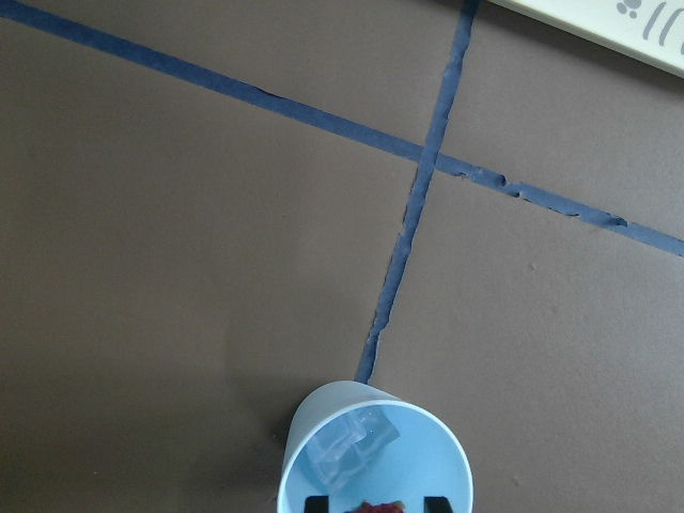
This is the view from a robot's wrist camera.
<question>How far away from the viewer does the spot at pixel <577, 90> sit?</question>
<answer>Approximately 0.301 metres.</answer>
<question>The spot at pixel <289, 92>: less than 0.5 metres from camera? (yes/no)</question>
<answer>Yes</answer>
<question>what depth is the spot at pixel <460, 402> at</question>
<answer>I'd say 0.285 metres.</answer>
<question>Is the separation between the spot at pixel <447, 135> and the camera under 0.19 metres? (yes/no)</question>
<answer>No</answer>
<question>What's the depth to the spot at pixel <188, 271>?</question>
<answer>Estimated at 0.261 metres.</answer>
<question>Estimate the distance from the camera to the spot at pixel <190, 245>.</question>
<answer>Maybe 0.262 metres.</answer>
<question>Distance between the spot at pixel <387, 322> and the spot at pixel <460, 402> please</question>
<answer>0.063 metres</answer>
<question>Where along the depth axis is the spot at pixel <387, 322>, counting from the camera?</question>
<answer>It's roughly 0.279 metres from the lens.</answer>
